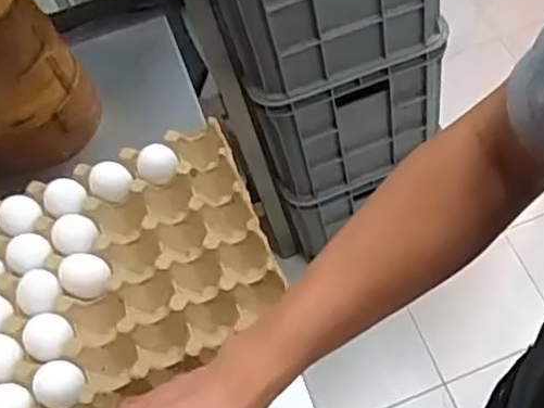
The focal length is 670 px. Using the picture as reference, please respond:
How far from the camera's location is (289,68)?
1.100 metres

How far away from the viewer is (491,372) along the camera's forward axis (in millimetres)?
1354

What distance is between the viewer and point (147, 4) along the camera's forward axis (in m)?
1.405

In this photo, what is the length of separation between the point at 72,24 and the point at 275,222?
0.546 m

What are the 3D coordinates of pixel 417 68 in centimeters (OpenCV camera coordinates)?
(25.4, -23.3, 116.0)

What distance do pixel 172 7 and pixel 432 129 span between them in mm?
565

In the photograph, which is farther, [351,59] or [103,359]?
[351,59]

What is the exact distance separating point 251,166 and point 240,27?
0.388 metres

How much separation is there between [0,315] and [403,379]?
3.053 feet

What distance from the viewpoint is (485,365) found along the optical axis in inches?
53.74

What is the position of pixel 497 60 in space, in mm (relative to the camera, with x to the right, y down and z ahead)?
(652, -416, 1901)

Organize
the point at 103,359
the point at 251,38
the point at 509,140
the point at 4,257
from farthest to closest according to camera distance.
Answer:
the point at 251,38, the point at 4,257, the point at 103,359, the point at 509,140

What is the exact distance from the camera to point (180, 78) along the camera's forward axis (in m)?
0.954

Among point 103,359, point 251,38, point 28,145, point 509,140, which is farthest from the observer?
point 251,38

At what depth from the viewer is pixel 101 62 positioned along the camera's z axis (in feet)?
3.027

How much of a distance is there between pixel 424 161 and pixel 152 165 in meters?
0.359

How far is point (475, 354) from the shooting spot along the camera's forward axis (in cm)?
136.9

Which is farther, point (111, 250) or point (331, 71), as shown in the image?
point (331, 71)

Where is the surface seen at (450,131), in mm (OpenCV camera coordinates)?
(116, -47, 428)

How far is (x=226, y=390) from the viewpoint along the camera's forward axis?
1.323ft

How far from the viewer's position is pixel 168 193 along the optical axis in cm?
71.5

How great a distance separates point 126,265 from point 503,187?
408 mm

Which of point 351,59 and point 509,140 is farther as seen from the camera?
point 351,59
